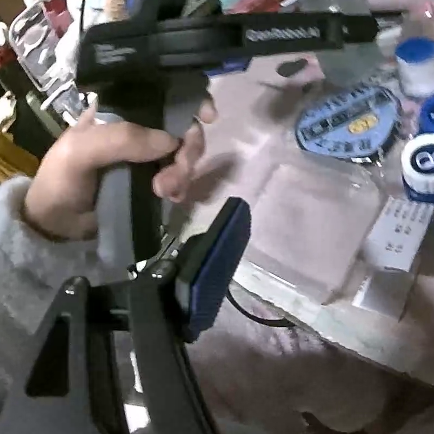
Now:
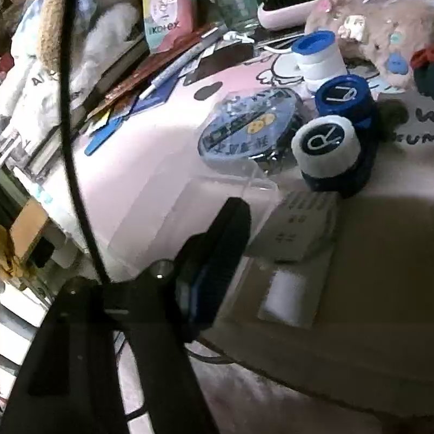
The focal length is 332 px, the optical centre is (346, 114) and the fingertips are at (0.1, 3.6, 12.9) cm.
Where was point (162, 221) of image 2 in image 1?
[253, 202]
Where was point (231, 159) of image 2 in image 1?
[333, 155]
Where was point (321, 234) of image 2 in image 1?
[420, 244]
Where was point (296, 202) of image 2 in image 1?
[400, 211]
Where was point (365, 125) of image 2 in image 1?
out of view
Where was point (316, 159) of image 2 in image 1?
[425, 177]
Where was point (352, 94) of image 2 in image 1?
out of view
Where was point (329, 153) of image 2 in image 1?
out of view
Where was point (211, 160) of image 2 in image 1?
[310, 152]
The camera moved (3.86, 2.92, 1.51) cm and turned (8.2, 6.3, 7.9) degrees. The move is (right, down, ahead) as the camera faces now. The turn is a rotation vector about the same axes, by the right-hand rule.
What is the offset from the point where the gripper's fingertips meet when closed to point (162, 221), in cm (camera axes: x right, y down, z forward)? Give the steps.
In image 1: (253, 202)
Lens distortion: too large to triangulate
Estimated depth ≈ 16.9 cm
Right of the camera ≈ -11.0 cm
Down from the camera ≈ 6.4 cm
From the fingertips = (right, down, depth) - fingertips = (-11.0, 6.4, 16.9) - (0.1, 3.6, 12.9) = (-11.1, 2.8, 4.0) cm
Would the fingertips close on that exact spot? no
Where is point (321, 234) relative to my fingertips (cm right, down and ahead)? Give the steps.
In image 1: (420, 244)
Lens distortion: too large to triangulate
Estimated depth ≈ 12.4 cm
Right of the camera ≈ -1.0 cm
Down from the camera ≈ 4.7 cm
From the fingertips = (right, down, depth) - fingertips = (-1.0, 4.7, 12.4) - (0.1, 3.6, 12.9) = (-1.1, 1.1, -0.5) cm
Would the fingertips close on that exact spot? yes
